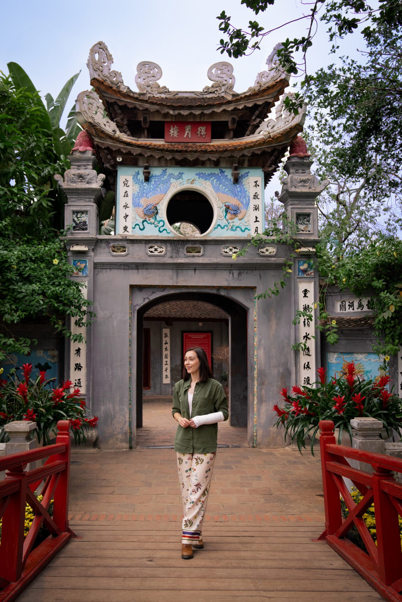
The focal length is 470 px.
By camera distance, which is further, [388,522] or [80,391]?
[80,391]

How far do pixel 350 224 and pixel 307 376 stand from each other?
8448mm

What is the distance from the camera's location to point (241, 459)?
7.08 meters

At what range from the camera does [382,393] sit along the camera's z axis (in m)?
5.35

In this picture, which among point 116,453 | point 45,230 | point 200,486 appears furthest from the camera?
point 45,230

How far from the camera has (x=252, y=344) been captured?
792 cm

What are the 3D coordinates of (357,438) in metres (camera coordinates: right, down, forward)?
(1.53, 1.35, 4.55)

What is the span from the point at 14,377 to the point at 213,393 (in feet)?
17.9

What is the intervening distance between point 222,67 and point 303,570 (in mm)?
8275

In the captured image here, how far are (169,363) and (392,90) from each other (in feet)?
41.0

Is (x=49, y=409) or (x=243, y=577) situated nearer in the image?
(x=243, y=577)

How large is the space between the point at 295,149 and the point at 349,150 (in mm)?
1035

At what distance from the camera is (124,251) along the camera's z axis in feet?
25.9

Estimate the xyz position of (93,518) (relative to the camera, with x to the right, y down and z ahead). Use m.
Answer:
(-1.03, 2.09, 4.46)

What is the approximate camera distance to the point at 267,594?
9.38 ft

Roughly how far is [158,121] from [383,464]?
24.4ft

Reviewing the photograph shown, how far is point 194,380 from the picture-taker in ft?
12.1

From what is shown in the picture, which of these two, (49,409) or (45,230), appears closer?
(49,409)

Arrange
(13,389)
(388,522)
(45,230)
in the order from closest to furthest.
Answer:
1. (388,522)
2. (13,389)
3. (45,230)

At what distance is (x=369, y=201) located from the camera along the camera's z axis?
11.1 meters

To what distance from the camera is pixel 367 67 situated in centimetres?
789

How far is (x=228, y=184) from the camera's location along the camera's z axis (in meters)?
8.40

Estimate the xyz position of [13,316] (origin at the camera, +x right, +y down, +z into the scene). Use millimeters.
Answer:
(-2687, 223, 6699)
